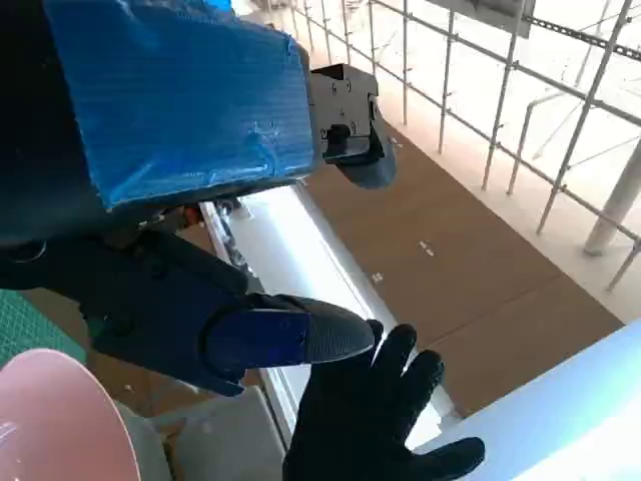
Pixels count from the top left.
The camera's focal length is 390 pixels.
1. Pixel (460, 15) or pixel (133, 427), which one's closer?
pixel (133, 427)
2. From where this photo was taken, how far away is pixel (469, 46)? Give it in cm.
roughly 287 centimeters
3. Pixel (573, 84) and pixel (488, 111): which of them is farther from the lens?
pixel (488, 111)
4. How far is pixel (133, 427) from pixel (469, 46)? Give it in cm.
roughly 311 centimeters
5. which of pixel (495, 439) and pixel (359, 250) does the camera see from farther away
pixel (359, 250)
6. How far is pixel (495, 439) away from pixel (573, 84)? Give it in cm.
roughly 229 centimeters
